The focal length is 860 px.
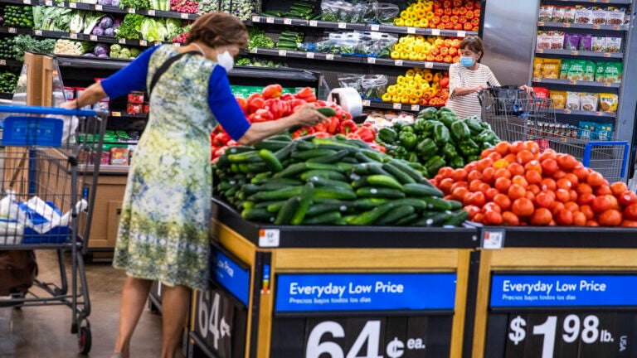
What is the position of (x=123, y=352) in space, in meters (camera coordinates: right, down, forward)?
(-0.85, 0.76, 3.76)

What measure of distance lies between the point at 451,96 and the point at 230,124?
13.1 feet

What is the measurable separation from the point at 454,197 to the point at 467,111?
3532mm

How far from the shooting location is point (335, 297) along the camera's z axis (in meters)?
3.29

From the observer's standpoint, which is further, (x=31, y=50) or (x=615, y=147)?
(x=31, y=50)

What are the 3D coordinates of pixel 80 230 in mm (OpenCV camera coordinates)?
(-1246, 272, 4527)

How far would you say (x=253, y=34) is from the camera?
9.53 metres

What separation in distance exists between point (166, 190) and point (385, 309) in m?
1.02

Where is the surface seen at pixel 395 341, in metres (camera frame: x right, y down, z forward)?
(0.30, 0.64, 3.41)

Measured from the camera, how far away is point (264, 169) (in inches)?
139

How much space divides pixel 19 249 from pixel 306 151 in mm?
1443

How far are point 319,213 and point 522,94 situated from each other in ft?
13.2

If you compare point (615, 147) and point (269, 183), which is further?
point (615, 147)

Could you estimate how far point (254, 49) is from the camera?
9273 mm

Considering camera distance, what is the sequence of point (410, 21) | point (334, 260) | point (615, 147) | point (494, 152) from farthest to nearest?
point (410, 21) > point (615, 147) > point (494, 152) > point (334, 260)

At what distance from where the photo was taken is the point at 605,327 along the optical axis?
3.68 metres

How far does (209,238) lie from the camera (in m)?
3.72

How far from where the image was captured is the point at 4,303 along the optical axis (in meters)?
4.07

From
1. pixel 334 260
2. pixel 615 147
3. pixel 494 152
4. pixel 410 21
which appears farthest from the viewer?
pixel 410 21

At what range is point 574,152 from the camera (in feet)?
23.9

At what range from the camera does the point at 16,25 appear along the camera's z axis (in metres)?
10.6

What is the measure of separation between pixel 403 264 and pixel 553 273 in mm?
674

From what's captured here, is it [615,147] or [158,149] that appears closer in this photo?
[158,149]
